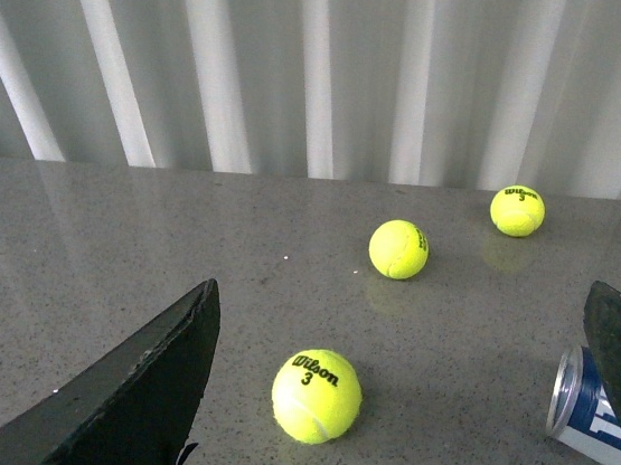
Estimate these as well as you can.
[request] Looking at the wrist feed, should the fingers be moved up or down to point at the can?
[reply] Down.
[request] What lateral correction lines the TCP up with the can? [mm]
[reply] 137mm right.
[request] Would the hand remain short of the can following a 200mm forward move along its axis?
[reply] No.
